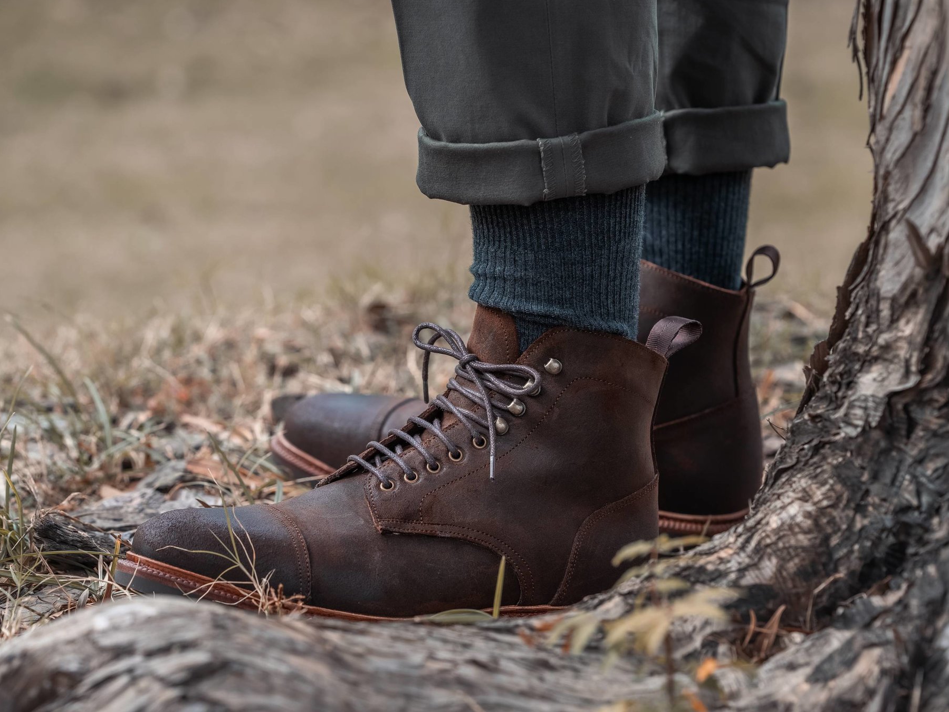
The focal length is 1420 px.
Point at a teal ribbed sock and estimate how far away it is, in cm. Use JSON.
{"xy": [560, 262], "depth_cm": 78.3}
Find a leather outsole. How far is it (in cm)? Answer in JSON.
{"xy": [668, 518], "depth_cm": 93.0}
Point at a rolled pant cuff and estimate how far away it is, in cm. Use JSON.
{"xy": [542, 165], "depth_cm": 74.7}
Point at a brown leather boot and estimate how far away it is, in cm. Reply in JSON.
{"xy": [453, 489], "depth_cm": 79.4}
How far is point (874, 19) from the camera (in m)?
0.657
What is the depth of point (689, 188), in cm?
95.1
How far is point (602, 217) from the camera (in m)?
0.779
